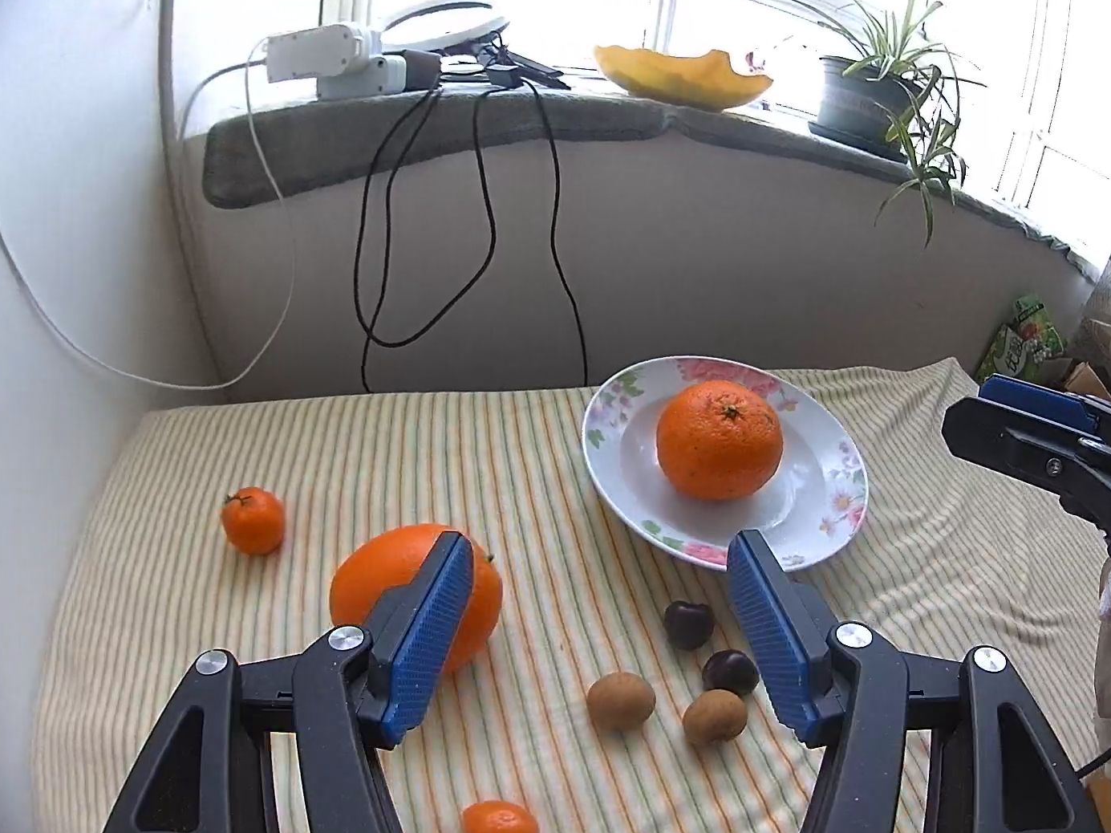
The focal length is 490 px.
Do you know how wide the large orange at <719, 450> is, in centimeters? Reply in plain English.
The breadth of the large orange at <719, 450> is about 7.2 cm.

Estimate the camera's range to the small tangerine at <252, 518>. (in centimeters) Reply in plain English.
From the viewpoint of this photo, the small tangerine at <252, 518> is 20.6 cm away.

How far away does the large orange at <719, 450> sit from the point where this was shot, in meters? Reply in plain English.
The camera sees the large orange at <719, 450> at a depth of 0.251 m.

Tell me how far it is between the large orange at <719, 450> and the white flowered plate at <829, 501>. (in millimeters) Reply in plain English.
Between the large orange at <719, 450> and the white flowered plate at <829, 501>, the distance is 88 mm.

